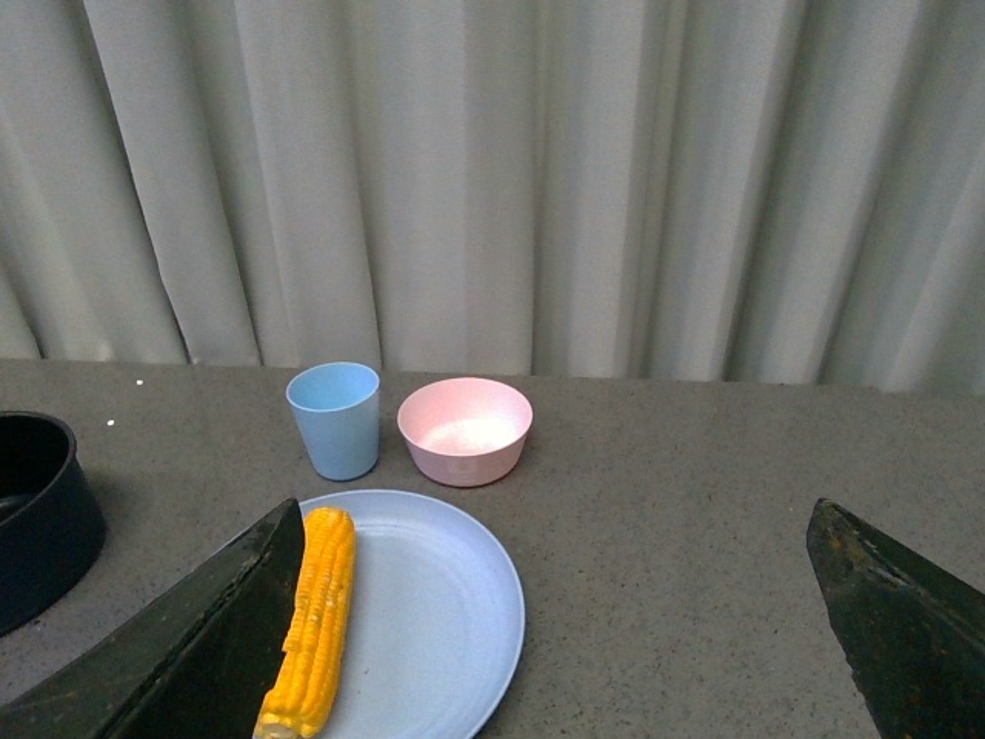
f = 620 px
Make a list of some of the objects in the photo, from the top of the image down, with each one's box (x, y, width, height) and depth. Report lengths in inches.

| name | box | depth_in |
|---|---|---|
| light blue cup | [286, 362, 94, 120] | 21.7 |
| pink bowl | [397, 377, 136, 110] | 23.2 |
| black pot | [0, 411, 105, 225] | 16.3 |
| white plate | [300, 490, 225, 249] | 15.9 |
| yellow corn cob | [254, 508, 102, 231] | 12.5 |

